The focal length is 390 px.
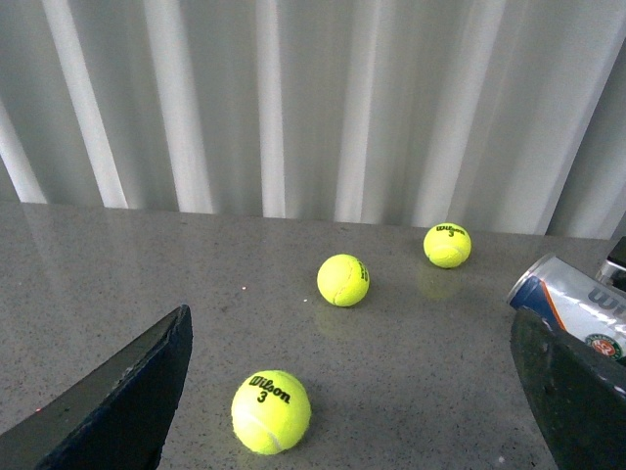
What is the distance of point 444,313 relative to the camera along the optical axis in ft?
1.683

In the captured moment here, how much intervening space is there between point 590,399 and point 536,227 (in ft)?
2.376

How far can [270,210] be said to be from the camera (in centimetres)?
72.1

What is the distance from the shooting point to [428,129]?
25.03 inches

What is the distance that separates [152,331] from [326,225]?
0.621 m

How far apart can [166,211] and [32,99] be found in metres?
0.274

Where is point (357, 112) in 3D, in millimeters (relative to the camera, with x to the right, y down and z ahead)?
(70, -200, 607)

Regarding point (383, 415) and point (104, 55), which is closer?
point (383, 415)

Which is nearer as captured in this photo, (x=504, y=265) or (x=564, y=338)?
(x=564, y=338)

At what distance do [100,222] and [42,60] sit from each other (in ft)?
0.857

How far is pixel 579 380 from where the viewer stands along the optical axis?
77 mm

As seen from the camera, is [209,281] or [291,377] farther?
[209,281]

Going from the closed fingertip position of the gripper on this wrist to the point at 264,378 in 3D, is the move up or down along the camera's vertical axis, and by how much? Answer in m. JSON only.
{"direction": "down", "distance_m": 0.097}

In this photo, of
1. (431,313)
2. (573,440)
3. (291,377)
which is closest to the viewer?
(573,440)

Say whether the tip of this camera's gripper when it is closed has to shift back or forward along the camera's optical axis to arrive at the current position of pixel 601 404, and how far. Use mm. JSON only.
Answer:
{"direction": "back", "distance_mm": 30}

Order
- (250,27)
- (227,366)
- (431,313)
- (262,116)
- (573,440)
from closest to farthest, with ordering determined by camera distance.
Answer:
1. (573,440)
2. (227,366)
3. (431,313)
4. (250,27)
5. (262,116)

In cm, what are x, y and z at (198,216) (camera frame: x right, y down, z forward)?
(-20.5, -4.2, 70.0)

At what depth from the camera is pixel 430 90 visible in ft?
1.976

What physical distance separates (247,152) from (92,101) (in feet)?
0.814

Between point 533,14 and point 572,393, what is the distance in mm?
630

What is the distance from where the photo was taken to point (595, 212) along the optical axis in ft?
2.250

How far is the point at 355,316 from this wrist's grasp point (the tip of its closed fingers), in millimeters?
405

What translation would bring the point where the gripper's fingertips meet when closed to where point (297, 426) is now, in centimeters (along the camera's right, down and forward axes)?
(-2.1, 13.2, 21.9)

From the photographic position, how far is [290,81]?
22.94 inches

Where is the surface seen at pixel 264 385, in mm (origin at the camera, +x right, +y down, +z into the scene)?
(-40, 122, 328)

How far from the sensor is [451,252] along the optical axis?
1.873 feet

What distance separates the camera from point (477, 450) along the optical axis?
0.351m
